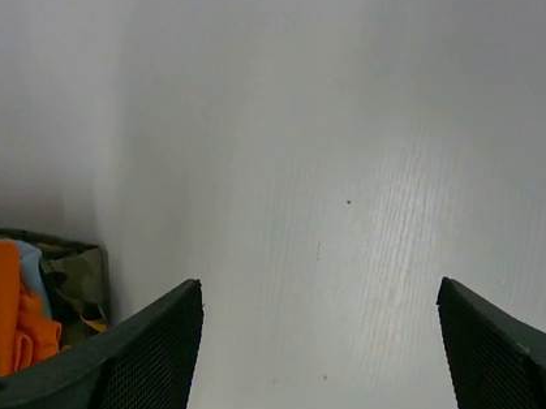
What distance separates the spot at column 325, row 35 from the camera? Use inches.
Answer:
Around 14.0 in.
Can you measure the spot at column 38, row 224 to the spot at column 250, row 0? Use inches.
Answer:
About 13.2 in apart.
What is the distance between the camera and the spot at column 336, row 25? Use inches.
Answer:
About 13.7 in.
